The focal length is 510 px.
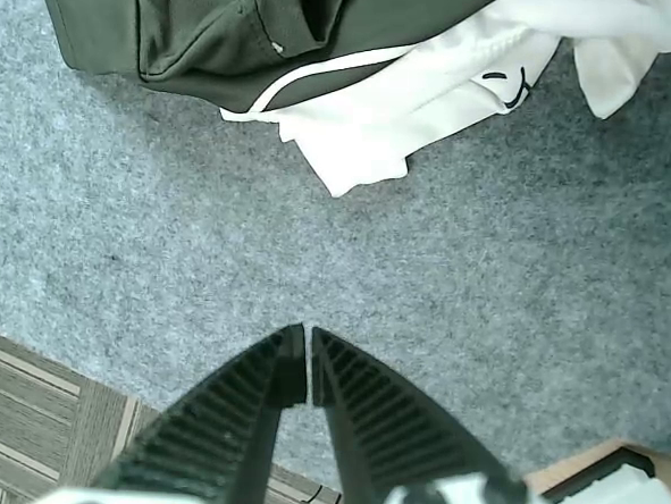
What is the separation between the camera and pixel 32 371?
1.165 meters

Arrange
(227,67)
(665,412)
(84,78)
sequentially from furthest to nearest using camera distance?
1. (84,78)
2. (665,412)
3. (227,67)

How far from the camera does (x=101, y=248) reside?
0.947 ft

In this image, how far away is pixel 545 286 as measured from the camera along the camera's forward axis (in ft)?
0.784

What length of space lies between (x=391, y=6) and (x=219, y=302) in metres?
0.169

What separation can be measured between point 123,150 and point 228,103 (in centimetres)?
9.0

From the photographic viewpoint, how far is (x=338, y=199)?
0.254 metres

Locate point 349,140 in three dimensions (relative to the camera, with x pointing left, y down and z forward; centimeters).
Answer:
(-0.6, -4.9, 22.3)

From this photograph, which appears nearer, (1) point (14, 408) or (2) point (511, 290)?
(2) point (511, 290)

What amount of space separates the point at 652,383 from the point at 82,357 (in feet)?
0.992

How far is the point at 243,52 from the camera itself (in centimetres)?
20.0

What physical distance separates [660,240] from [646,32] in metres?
0.090

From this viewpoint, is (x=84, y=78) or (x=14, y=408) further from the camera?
(x=14, y=408)

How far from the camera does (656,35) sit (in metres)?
0.182

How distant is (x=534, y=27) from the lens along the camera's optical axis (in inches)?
7.40

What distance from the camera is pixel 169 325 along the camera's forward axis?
0.288 m

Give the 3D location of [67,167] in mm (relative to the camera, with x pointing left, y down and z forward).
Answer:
(148, -47, 284)

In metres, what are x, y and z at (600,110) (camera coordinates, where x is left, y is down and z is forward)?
(-0.108, -0.058, 0.210)

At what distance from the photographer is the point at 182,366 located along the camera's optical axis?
290 mm

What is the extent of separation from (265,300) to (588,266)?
0.158 m

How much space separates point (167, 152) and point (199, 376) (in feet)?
0.408

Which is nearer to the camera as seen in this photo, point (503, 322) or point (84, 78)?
point (503, 322)

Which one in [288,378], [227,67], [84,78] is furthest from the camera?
[84,78]
